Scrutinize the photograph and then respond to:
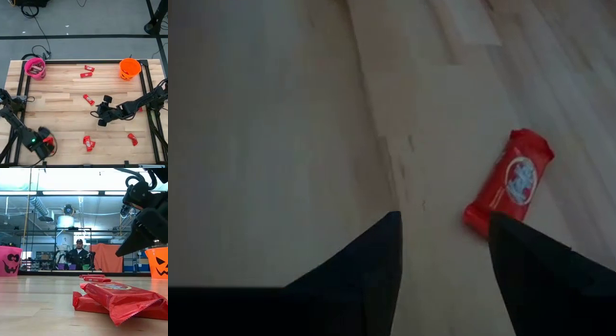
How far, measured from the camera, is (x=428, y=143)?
0.677ft

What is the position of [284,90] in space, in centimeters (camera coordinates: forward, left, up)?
(20.5, 6.8, 4.9)

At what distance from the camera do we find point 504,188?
7.37 inches

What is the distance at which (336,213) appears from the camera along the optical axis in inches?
6.76

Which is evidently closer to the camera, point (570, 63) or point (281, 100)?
point (281, 100)

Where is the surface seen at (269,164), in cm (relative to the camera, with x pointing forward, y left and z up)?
(17.9, 6.7, 0.2)

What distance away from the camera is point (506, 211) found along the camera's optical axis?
0.592 feet

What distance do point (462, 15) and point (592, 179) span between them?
0.185 metres

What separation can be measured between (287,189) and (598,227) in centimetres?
20.0

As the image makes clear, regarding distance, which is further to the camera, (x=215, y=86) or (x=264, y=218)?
(x=215, y=86)

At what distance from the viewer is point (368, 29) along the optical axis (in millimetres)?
251

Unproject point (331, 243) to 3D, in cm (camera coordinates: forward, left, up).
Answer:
(16.3, 3.1, -3.9)

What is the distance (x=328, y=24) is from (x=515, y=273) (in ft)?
0.755

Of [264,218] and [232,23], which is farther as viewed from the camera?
[232,23]

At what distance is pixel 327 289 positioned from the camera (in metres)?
0.057

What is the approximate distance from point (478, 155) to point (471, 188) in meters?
0.028

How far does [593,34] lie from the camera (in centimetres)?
32.1

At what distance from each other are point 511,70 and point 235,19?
8.52 inches

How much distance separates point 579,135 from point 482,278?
152 millimetres

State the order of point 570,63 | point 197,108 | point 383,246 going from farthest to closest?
1. point 570,63
2. point 197,108
3. point 383,246

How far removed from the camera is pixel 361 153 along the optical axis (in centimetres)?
19.3

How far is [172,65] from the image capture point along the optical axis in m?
0.199

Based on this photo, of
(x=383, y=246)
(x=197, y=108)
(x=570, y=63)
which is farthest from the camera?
(x=570, y=63)
